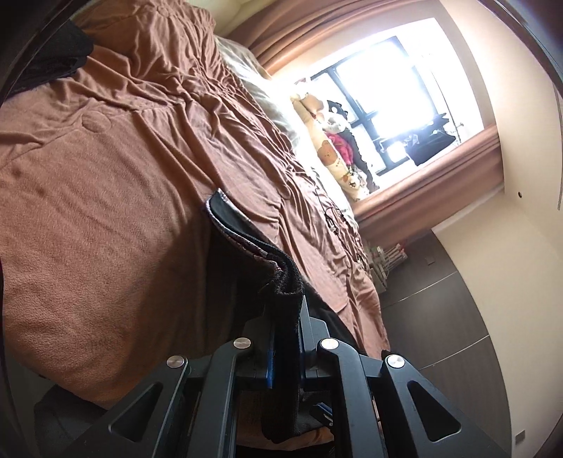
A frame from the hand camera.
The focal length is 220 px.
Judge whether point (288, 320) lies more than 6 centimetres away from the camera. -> Yes.
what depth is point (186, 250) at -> 25.1 centimetres.
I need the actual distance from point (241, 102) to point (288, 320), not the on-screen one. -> 89.5 centimetres.
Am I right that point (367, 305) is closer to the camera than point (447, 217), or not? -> Yes.
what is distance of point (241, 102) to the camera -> 72.9 centimetres.
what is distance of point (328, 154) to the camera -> 160.5 centimetres.
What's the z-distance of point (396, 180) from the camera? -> 164.4 centimetres.
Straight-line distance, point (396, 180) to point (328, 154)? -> 64.0 centimetres.
